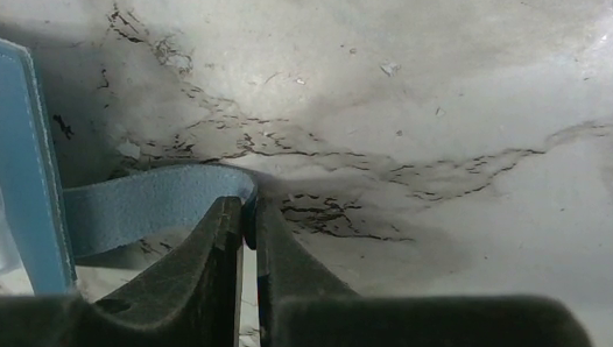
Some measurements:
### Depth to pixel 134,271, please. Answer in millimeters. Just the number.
189

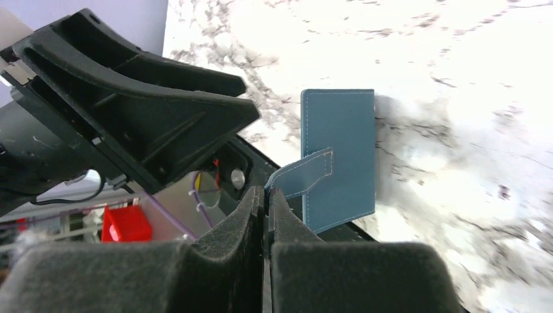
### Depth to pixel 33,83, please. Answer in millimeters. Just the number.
135

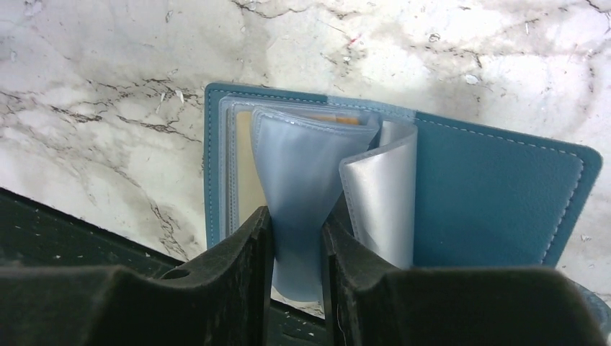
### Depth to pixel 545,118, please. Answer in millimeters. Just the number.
130

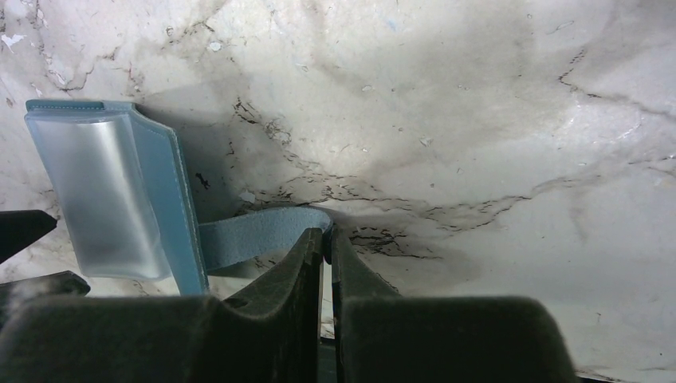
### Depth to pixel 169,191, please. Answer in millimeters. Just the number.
149

